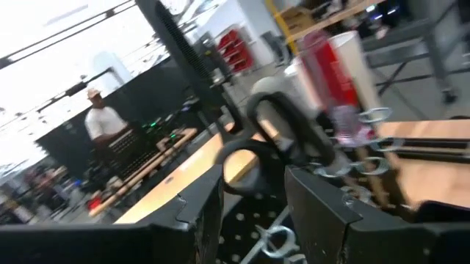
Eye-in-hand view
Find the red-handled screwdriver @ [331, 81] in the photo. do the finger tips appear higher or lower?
The finger tips are lower in the photo.
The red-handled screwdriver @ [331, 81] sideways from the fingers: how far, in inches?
Taken left-right from the claw, the red-handled screwdriver @ [331, 81] is located 3 in to the right.
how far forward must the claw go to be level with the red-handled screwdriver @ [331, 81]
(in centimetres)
Projected onto the approach axis, the distance from the fingertips to the red-handled screwdriver @ [331, 81] comes to 11 cm.
